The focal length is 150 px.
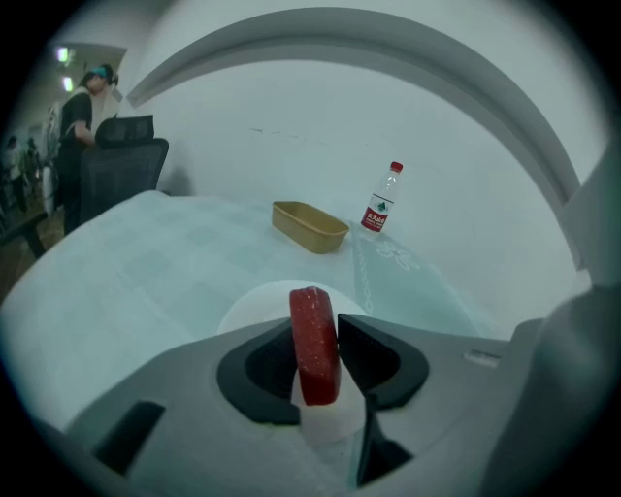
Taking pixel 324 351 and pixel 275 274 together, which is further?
pixel 275 274

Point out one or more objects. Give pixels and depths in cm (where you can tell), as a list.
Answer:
- tan oblong tray (308, 225)
- office chair (122, 170)
- small white plate (250, 306): 13.0 cm
- water bottle (382, 199)

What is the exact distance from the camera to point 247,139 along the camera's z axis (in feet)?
1.77

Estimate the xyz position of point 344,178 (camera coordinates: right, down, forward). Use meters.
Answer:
(0.120, -0.256, 0.506)

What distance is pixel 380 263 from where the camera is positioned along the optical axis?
0.31m

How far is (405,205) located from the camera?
0.48m

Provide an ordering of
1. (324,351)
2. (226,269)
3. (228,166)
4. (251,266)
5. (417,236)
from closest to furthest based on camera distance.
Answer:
(324,351) → (226,269) → (251,266) → (417,236) → (228,166)

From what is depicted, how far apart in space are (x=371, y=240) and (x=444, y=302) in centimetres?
25.4

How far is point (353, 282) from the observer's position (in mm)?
225

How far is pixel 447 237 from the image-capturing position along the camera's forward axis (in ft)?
1.51

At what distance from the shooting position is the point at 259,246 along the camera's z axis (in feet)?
0.77

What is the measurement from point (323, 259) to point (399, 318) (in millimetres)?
153

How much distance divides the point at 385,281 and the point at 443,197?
45.3cm

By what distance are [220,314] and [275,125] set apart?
0.68m

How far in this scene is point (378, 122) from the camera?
392 millimetres

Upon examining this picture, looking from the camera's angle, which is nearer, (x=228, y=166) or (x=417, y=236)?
(x=417, y=236)

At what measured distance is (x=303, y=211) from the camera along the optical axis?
0.38 meters

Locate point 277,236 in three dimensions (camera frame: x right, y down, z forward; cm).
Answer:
(-6.7, -2.1, 28.0)
